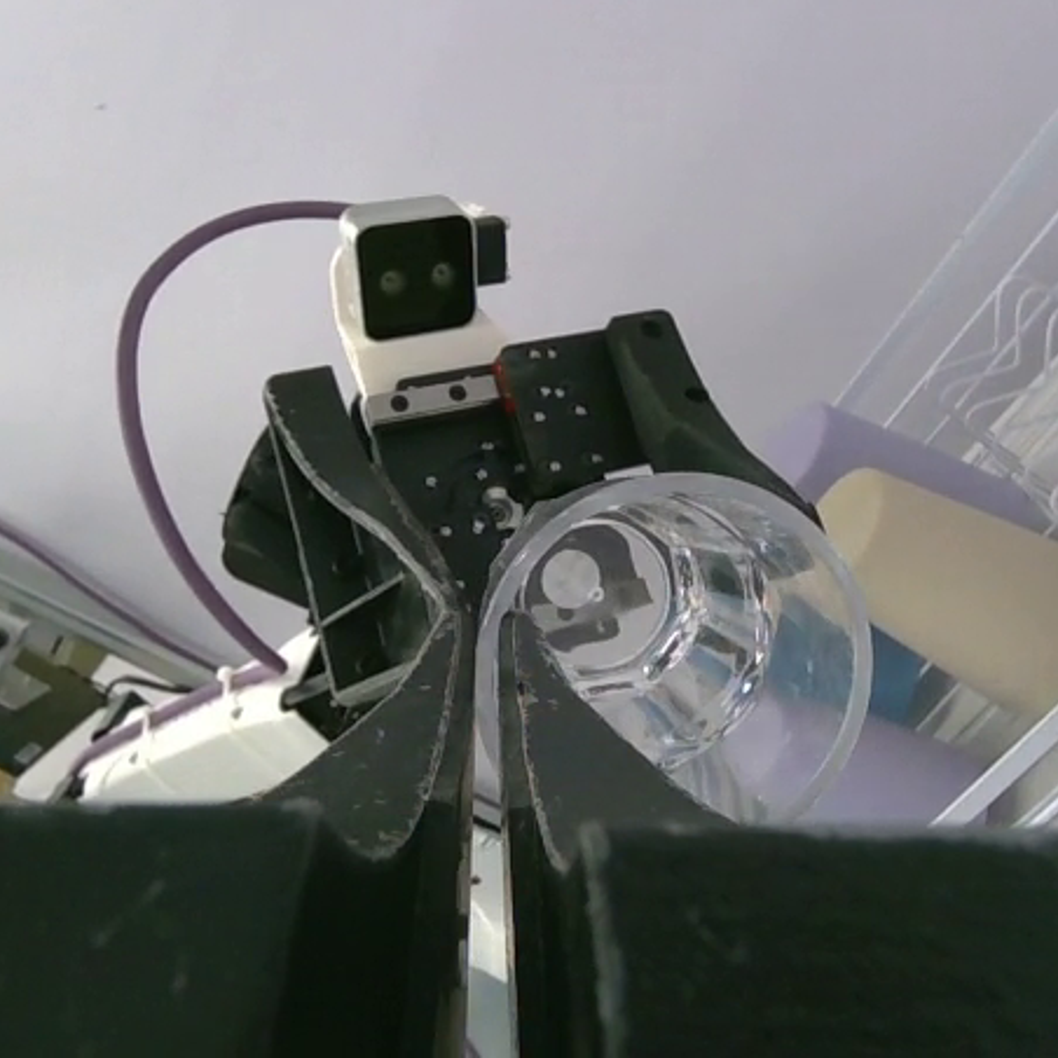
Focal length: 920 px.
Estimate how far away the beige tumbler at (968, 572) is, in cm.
42.2
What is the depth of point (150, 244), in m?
0.681
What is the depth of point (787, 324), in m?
0.667
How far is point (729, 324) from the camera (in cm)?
67.2
